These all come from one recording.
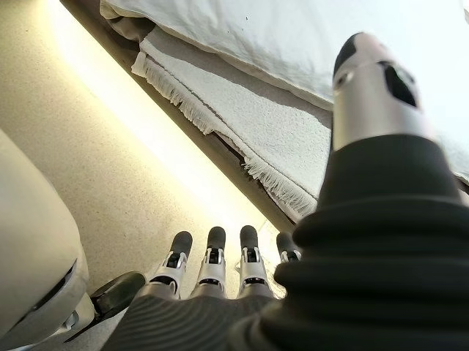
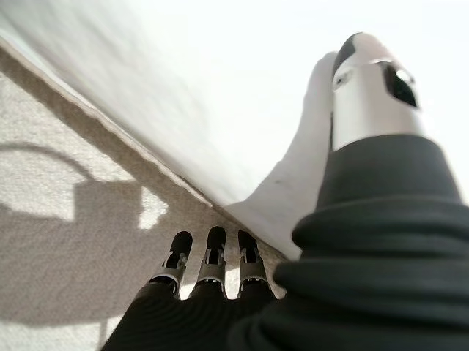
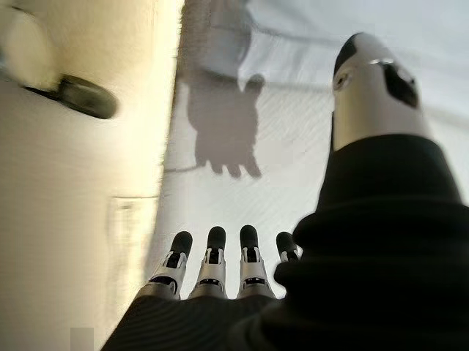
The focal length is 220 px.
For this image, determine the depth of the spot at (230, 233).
It's about 26.5 cm away.

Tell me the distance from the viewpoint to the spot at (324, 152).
19.5 cm or so.

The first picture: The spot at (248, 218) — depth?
Estimated at 65.8 cm.

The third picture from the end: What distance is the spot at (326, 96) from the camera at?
Approximately 43.5 cm.

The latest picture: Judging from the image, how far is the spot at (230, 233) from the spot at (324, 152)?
Roughly 13.8 cm in a straight line.

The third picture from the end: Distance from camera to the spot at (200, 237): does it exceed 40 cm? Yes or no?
Yes.

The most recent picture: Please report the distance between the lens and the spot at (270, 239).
The spot at (270, 239) sits about 25.1 cm away.

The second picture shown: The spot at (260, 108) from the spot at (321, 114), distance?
3.0 cm or so.

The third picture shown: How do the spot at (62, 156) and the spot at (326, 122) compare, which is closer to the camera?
The spot at (326, 122), I think.

